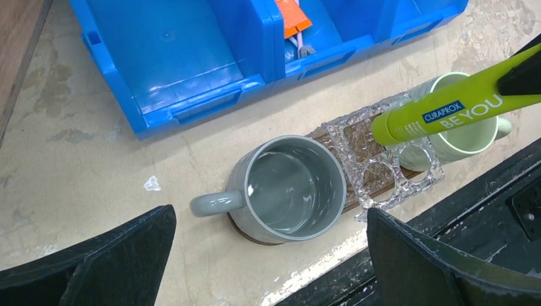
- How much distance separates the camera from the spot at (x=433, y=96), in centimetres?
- 21.9cm
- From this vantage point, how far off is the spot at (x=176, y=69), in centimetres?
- 38.1cm
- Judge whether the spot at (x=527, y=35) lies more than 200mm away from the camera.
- yes
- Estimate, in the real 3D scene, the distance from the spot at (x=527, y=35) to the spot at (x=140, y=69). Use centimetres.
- 63.1cm
